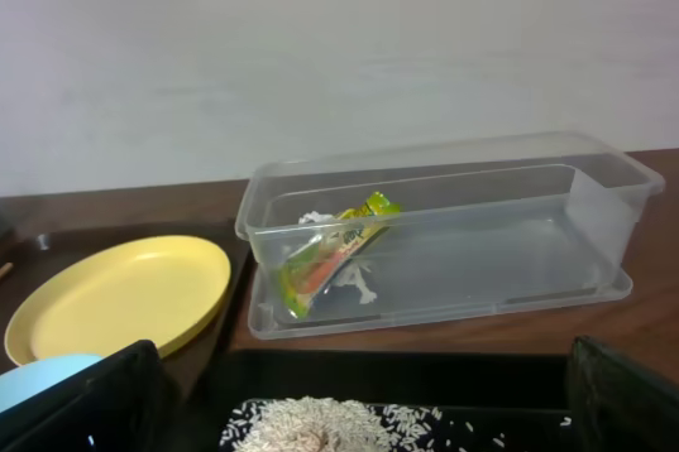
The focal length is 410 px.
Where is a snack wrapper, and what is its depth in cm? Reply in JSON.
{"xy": [315, 263], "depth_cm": 33.3}
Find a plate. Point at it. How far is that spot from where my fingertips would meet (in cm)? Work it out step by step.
Where the fingertips would meet: at (354, 376), depth: about 9.5 cm
Plate: at (140, 291), depth: about 39.9 cm
Ahead = object depth - fingertip depth = 39.9 - 9.5 = 30.4 cm
Right of the fingertips: about -20.9 cm
Down from the fingertips: about 2.9 cm
Distance = sqrt(ahead^2 + right^2 + down^2) = sqrt(30.4^2 + (-20.9)^2 + 2.9^2) = 37.0 cm
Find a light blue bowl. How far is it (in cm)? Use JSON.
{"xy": [25, 380], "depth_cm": 26.0}
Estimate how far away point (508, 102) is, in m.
0.561
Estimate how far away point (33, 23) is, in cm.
52.0
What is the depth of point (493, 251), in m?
0.400
